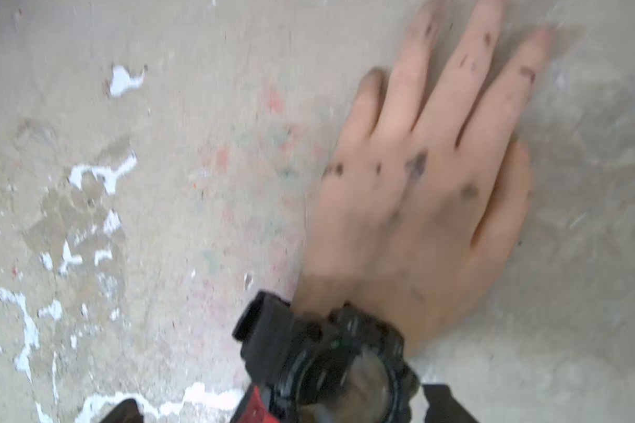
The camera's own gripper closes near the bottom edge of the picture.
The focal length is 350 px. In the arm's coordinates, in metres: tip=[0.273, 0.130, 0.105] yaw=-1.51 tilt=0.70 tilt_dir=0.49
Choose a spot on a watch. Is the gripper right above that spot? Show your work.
Watch: at (344, 389)
Spot straight below the gripper: (314, 386)
Offset right in the picture ≈ 0.009 m
Offset up in the picture ≈ -0.002 m
Picture right, in the arm's axes = (cos(yaw), sin(yaw)) = (cos(-1.51), sin(-1.51)) = (0.061, -0.998)
Picture up, in the arm's axes = (-sin(yaw), cos(yaw)) = (0.998, 0.061)
Move = offset right × picture right + offset up × picture up = 0.009 × (0.061, -0.998) + (-0.002) × (0.998, 0.061) = (-0.001, -0.009) m
New position = tip + move = (0.273, 0.130) + (-0.001, -0.009) = (0.272, 0.121) m
Distance to move = √((-0.001)² + (-0.009)²) = 0.009 m
Lined up (within 0.02 m)? 0.009 < 0.02, so yes
